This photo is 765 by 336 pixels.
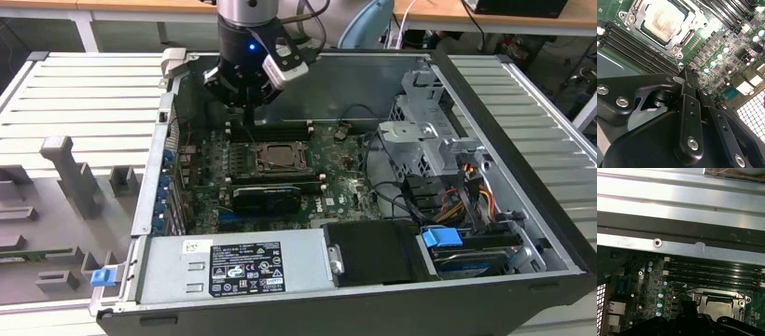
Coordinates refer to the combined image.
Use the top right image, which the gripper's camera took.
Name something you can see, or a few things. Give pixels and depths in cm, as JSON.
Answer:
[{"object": "closed cpu cover", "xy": [688, 33], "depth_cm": 18.5}]

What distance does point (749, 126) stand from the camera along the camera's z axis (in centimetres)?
18.7

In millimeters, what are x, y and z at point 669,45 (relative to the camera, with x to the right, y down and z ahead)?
(-16, -53, 192)

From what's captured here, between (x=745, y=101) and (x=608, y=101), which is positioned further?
(x=745, y=101)

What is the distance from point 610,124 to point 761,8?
18.7cm

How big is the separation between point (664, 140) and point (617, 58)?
0.588 feet

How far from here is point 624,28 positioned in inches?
7.29

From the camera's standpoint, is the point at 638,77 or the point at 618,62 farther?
the point at 618,62

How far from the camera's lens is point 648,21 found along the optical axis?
0.17m

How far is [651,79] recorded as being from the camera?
0.323 feet

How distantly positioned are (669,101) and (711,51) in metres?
0.12

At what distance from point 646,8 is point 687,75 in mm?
101

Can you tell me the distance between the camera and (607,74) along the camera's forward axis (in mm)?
210

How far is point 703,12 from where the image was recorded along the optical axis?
0.566ft

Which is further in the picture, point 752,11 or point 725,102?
point 725,102

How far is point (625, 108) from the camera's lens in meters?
0.07

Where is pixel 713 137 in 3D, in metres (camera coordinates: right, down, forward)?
(0.018, 0.031, 0.080)

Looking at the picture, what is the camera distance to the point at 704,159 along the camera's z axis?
2.57 inches
